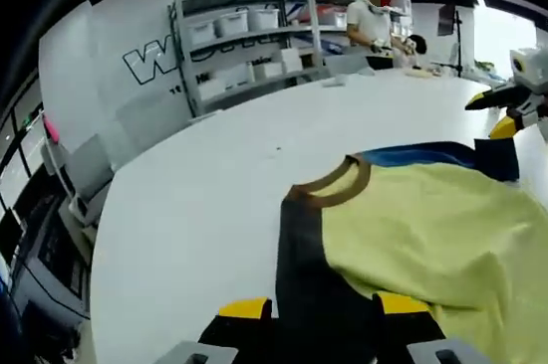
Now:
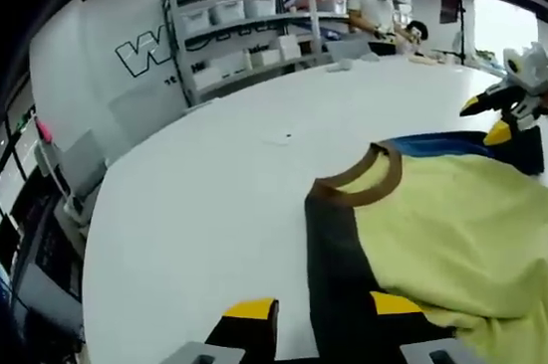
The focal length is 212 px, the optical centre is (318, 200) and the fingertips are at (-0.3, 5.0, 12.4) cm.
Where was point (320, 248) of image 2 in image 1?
[289, 244]
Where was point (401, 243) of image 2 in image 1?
[356, 236]
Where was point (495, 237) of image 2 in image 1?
[448, 234]
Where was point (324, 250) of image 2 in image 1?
[292, 245]
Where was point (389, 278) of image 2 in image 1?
[343, 268]
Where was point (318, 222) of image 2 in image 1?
[290, 221]
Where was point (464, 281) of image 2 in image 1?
[410, 271]
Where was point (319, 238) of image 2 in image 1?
[289, 235]
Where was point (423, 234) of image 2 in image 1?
[378, 230]
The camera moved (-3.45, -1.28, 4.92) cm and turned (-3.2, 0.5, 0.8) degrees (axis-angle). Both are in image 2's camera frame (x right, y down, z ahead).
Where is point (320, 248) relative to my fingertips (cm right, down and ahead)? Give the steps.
Same point in image 1: (289, 244)
Lens distortion: small
With the camera's turn undone = (289, 244) rotated by (3.2, -0.5, -0.8) degrees = (288, 232)
Disparity in x = 288 - 320 = -32 px
Pixels from centre = 288 - 318 = -30 px
Depth = (focal length × move right - pixels from centre × move ahead) / disparity = (212 × (-3.45) - (-30) × 4.92) / (-32) = (-731.4 - (-147.6)) / (-32) = -583.8 / (-32) = 18.2 cm
Right of the camera = (x - centre x) × depth / focal length = (320 - 318) × 18.2 / 212 = 0.2 cm
Down from the camera = (y - centre y) × depth / focal length = (248 - 200) × 18.2 / 212 = 4.1 cm
Offset = (right, down, depth) - fingertips = (0.2, 4.1, 18.2) - (-0.3, 5.0, 12.4) = (0.5, -0.9, 5.8) cm
Would the fingertips close on that exact spot? no
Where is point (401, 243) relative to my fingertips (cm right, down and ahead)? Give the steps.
Same point in image 1: (356, 236)
Lens distortion: too large to triangulate
Depth by eye ≈ 17.6 cm
Right of the camera ≈ 7.3 cm
Down from the camera ≈ 3.8 cm
Offset = (right, down, depth) - fingertips = (7.3, 3.8, 17.6) - (-0.3, 5.0, 12.4) = (7.6, -1.2, 5.2) cm
Would the fingertips close on that exact spot? no
